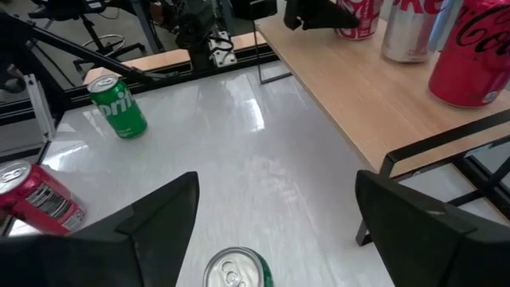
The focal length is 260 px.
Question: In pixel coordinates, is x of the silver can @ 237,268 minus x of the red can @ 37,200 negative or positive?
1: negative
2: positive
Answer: 2: positive

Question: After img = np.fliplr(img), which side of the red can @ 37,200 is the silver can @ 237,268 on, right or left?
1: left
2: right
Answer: 1: left

